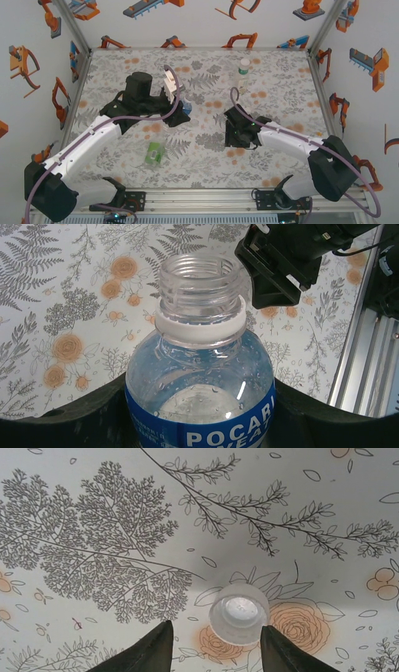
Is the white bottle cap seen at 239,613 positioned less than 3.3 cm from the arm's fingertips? yes
